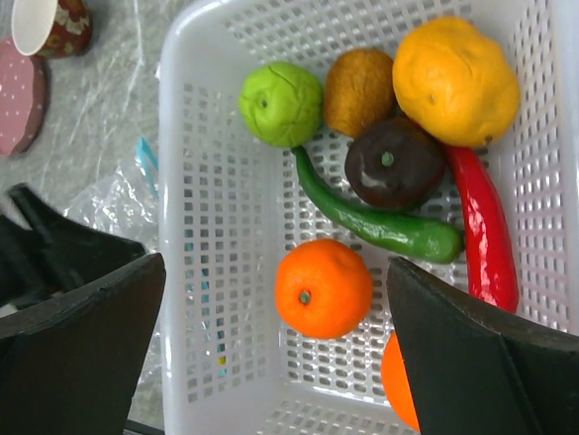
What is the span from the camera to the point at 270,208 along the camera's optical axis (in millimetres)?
356

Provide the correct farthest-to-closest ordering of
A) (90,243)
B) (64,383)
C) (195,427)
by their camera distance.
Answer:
1. (90,243)
2. (195,427)
3. (64,383)

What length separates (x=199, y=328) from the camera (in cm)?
30.1

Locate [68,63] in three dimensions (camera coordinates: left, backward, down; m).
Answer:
(0.324, -0.562, -0.225)

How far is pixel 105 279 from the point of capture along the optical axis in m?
0.114

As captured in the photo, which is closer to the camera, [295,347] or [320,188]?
[320,188]

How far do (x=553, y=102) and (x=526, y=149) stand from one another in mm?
48

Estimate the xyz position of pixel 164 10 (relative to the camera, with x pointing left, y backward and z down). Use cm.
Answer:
(14.8, -45.5, -24.5)

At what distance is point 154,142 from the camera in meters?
0.459

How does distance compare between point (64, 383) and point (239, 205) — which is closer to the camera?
point (64, 383)

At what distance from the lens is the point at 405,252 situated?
0.270 m

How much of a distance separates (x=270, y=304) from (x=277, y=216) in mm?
80

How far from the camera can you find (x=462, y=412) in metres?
0.085

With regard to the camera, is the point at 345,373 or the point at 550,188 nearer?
the point at 550,188

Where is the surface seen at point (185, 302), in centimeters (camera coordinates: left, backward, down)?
(7.9, -29.4, 6.4)

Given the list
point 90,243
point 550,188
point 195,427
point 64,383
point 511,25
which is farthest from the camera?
point 90,243

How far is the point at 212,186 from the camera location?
0.317 metres

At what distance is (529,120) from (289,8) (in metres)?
0.169

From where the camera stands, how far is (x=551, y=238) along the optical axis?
7.65 inches

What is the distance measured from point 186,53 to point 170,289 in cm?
18.0

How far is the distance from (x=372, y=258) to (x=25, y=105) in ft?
1.971

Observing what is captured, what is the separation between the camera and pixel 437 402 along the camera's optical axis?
98 mm

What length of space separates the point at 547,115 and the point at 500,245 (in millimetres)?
84
